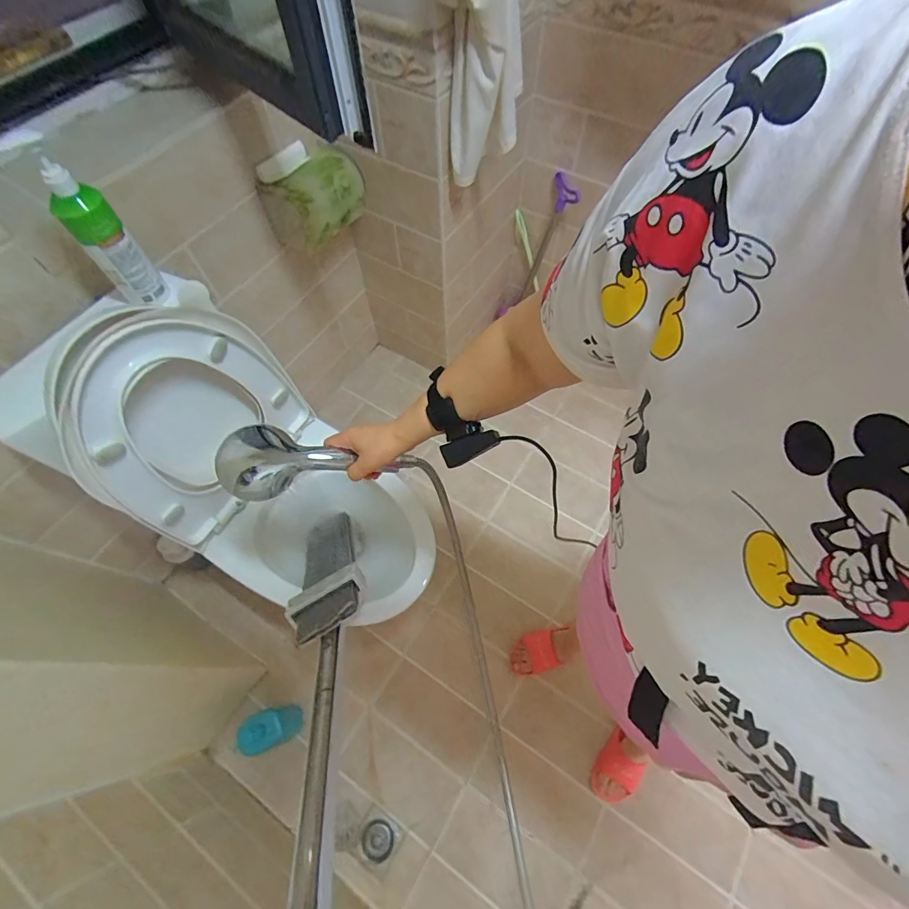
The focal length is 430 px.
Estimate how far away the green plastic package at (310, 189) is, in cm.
98.0
